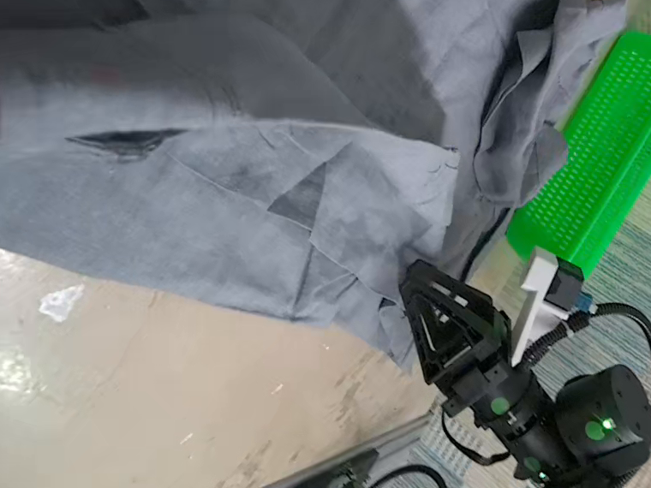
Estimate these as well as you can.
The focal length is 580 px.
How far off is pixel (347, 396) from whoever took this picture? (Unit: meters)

0.596 m

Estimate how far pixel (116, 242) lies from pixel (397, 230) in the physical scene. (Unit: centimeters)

22.1 cm

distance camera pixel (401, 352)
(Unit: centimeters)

61.2 cm

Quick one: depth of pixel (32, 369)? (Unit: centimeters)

28.9 cm

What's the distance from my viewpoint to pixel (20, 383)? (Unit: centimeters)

28.9 cm

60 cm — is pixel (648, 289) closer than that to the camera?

no

